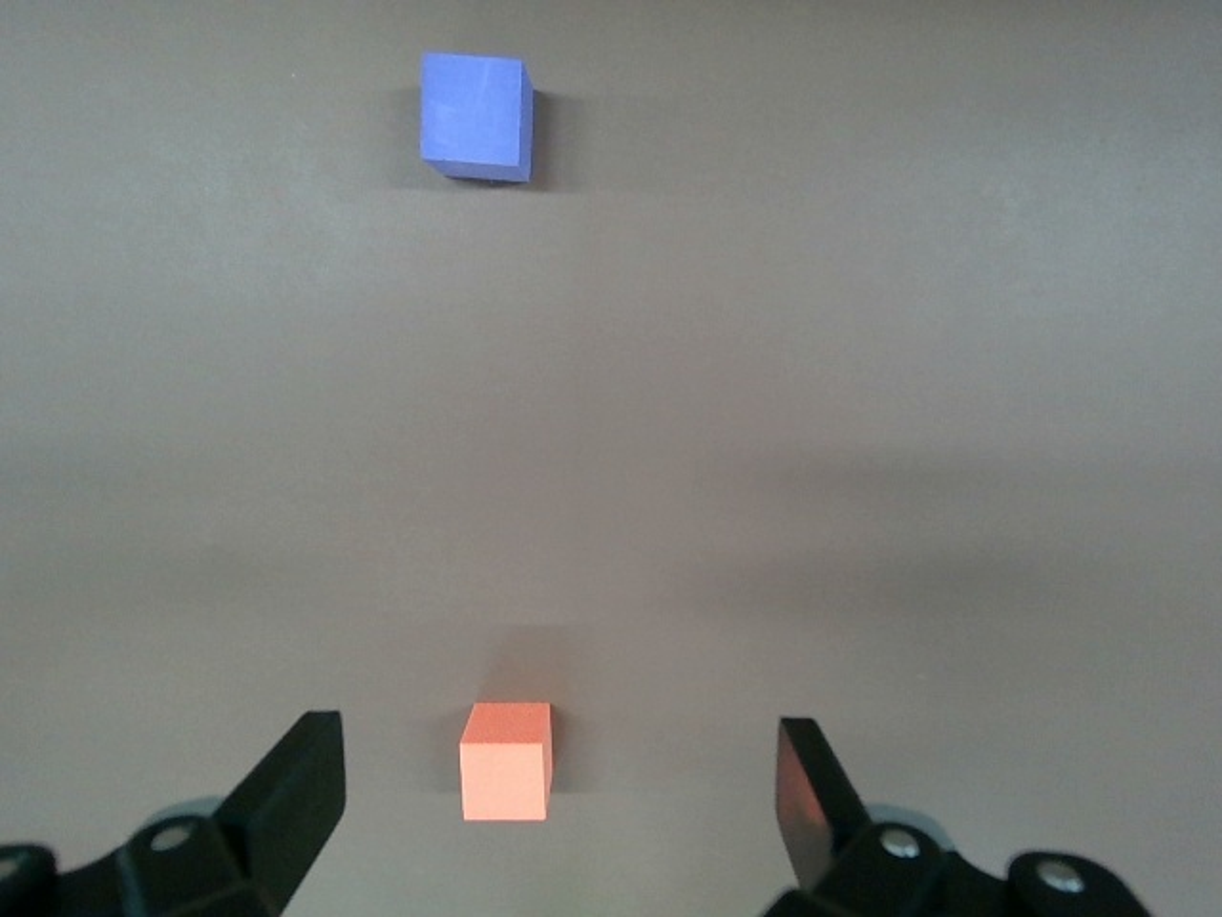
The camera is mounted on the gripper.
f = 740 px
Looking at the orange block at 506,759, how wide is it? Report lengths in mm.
67 millimetres
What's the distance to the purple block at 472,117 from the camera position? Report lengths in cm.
44.1 centimetres
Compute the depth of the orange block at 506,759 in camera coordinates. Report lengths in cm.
53.2 centimetres
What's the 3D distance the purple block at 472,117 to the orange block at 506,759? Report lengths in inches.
17.0 inches
